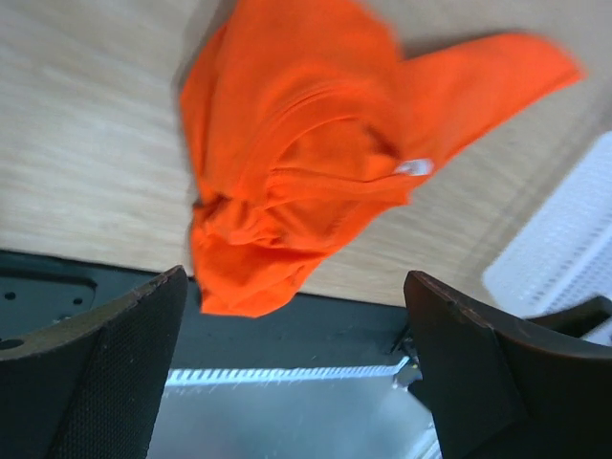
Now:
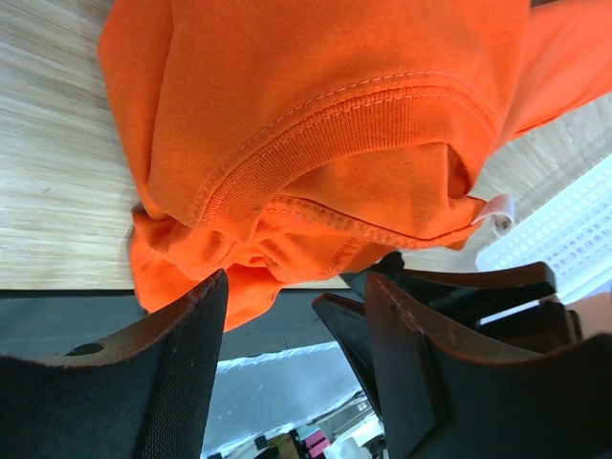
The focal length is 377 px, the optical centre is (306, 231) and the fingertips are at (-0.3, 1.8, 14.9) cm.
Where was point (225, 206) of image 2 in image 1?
[248, 179]
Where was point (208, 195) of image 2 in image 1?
[238, 172]
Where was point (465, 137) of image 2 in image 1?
[371, 115]
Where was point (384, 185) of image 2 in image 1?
[333, 148]
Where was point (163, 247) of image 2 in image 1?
[212, 219]
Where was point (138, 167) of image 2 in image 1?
[197, 166]
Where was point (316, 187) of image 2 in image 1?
[297, 157]
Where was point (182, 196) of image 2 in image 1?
[223, 175]
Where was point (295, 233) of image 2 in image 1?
[293, 204]
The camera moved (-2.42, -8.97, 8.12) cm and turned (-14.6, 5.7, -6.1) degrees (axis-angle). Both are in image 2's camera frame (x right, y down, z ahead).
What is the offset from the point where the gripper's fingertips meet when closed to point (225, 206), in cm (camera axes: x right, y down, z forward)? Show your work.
Same point in image 1: (248, 179)
Lens distortion: small
With the camera's turn undone = (248, 179) rotated by (14.6, -5.7, 6.1) degrees = (215, 64)
Parallax in y = 64 - 206 = -142 px
Pixels from centre = 64 - 231 = -167 px
Depth = (focal length × move down - pixels from centre × move ahead) / parallax = (377 × (-8.97) - (-167) × 8.12) / (-142) = (-3381.69 - (-1356.04)) / (-142) = -2025.65 / (-142) = 14.3 cm
Right of the camera = (x - centre x) × depth / focal length = (225 - 306) × 14.3 / 377 = -3.1 cm
Down from the camera = (y - centre y) × depth / focal length = (206 - 231) × 14.3 / 377 = -0.9 cm
Offset = (right, down, depth) - fingertips = (-3.1, -0.9, 14.3) - (-0.3, 1.8, 14.9) = (-2.8, -2.7, -0.6) cm
Would the fingertips close on that exact spot? no
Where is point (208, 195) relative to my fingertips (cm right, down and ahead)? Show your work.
Same point in image 1: (238, 172)
Lens distortion: small
With the camera's turn undone = (238, 172) rotated by (14.6, -5.7, 6.1) degrees = (204, 54)
Parallax in y = 54 - 195 = -141 px
Pixels from centre = 54 - 231 = -177 px
Depth = (focal length × move down - pixels from centre × move ahead) / parallax = (377 × (-8.97) - (-177) × 8.12) / (-141) = (-3381.69 - (-1437.24)) / (-141) = -1944.45 / (-141) = 13.8 cm
Right of the camera = (x - centre x) × depth / focal length = (208 - 306) × 13.8 / 377 = -3.6 cm
Down from the camera = (y - centre y) × depth / focal length = (195 - 231) × 13.8 / 377 = -1.3 cm
Offset = (right, down, depth) - fingertips = (-3.6, -1.3, 13.8) - (-0.3, 1.8, 14.9) = (-3.3, -3.1, -1.1) cm
Would the fingertips close on that exact spot? no
